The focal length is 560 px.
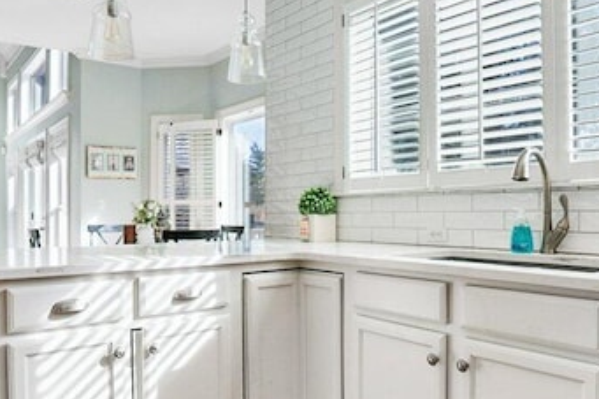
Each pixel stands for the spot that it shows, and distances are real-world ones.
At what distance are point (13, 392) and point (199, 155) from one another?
5.08 meters

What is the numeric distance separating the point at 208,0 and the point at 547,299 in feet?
12.8

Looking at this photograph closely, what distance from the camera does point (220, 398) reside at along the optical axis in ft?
6.88

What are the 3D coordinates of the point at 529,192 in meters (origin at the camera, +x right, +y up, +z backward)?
(0.88, 0.03, -2.09)

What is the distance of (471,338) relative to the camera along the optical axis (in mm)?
1632

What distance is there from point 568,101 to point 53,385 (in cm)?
194

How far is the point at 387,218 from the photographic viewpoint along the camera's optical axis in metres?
2.76

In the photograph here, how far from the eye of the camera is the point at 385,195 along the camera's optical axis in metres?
2.76

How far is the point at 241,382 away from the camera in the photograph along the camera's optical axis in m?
2.16

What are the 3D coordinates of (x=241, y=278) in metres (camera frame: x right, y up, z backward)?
(-0.22, -0.31, -2.17)

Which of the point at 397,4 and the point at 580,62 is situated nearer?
the point at 580,62

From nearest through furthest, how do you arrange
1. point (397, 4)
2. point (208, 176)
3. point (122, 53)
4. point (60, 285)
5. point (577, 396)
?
point (577, 396), point (60, 285), point (122, 53), point (397, 4), point (208, 176)

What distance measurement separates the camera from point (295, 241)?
310cm

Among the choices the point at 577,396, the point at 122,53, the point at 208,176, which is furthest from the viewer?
the point at 208,176

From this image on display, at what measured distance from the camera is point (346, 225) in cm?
301

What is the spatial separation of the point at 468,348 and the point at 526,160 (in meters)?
0.69

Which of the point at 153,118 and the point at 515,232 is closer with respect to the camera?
the point at 515,232

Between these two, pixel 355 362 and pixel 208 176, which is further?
pixel 208 176

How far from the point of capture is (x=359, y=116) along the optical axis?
2.92m

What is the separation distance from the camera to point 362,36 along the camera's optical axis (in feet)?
9.54

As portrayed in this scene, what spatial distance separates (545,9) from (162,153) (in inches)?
212

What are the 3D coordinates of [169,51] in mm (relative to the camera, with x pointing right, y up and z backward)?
(-1422, 1625, -6339)

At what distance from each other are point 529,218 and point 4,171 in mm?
10134
